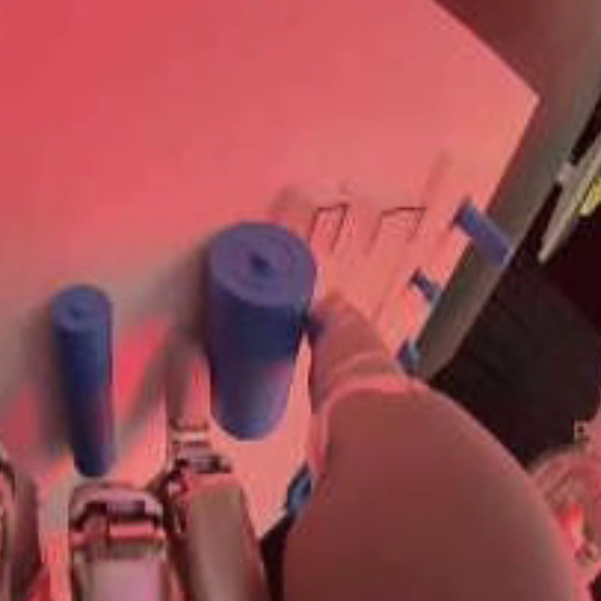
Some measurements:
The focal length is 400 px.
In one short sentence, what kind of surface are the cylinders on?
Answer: They are on a flat, plain surface that looks pinkish-red.
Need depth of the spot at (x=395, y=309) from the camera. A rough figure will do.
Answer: In this image, the depth of the spot at (x=395, y=309) is roughly 28 cm.
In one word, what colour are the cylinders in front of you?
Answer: Blue
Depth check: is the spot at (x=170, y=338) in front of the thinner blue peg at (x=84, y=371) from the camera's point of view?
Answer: No.
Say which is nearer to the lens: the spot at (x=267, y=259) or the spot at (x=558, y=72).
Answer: Measured from the camera, the closer of the spot at (x=267, y=259) and the spot at (x=558, y=72) is the spot at (x=267, y=259).
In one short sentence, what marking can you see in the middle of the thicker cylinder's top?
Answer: There is a small dark spot in the middle of its top.
